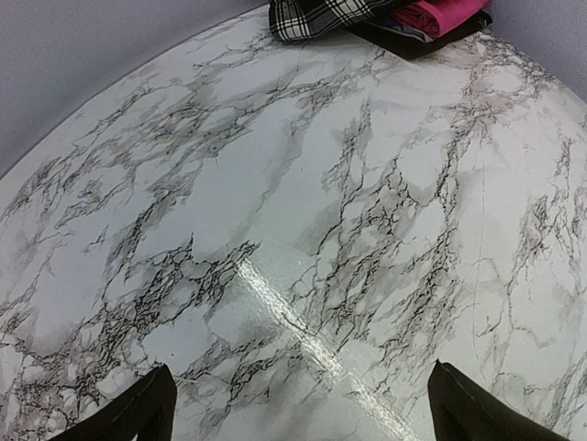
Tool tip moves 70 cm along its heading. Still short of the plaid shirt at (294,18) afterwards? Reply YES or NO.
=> NO.
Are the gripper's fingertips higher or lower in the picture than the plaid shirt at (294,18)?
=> Lower.
